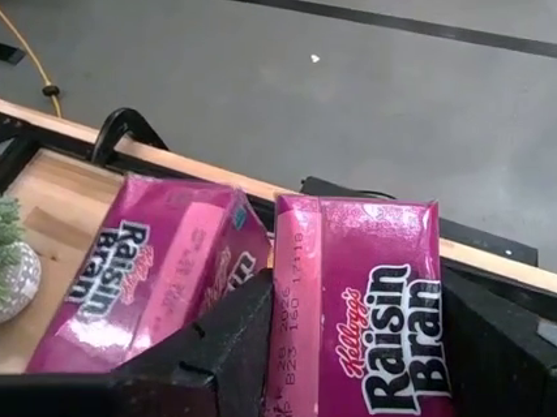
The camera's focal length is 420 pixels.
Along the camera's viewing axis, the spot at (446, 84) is 1.50 m out.
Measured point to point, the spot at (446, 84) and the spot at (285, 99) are 0.60 m apart.
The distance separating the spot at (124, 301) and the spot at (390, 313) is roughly 0.08 m.
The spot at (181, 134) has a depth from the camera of 1.64 m.
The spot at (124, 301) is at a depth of 0.12 m.
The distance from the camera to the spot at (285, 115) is 1.58 m.
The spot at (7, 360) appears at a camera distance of 0.42 m.
